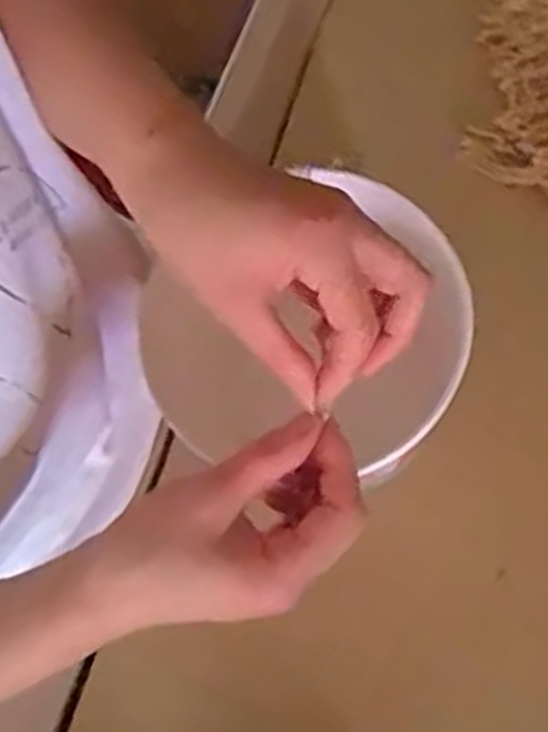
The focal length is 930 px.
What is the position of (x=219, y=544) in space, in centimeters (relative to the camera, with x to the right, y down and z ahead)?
(-1.9, 6.8, 36.5)

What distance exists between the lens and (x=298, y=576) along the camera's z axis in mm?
370

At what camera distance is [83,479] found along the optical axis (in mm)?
515

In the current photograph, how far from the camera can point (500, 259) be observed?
2.034 ft

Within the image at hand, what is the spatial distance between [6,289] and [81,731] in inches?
11.42

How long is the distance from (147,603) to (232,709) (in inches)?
8.44

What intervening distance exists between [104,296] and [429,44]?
317mm

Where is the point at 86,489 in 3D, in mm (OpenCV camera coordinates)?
(-97, 65, 520)

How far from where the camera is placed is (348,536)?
15.06 inches

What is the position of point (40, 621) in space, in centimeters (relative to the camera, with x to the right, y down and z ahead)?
(-8.6, 9.7, 37.5)

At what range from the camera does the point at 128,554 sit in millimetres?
370

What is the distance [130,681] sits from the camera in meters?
0.566

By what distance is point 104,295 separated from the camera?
1.602 ft

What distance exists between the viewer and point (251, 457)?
381 millimetres

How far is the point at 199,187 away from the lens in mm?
365
